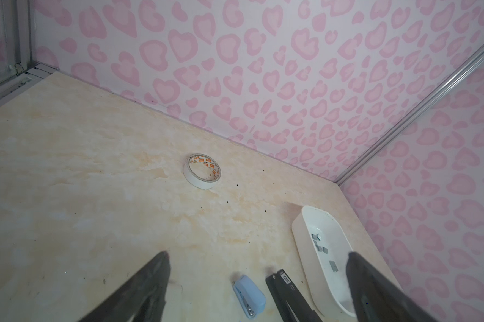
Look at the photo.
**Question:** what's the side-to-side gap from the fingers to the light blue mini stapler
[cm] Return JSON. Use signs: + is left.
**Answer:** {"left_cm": 1.0}

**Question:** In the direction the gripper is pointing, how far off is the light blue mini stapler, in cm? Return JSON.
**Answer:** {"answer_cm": 11.9}

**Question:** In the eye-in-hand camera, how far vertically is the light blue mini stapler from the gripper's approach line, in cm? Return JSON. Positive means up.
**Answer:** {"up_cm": -24.6}

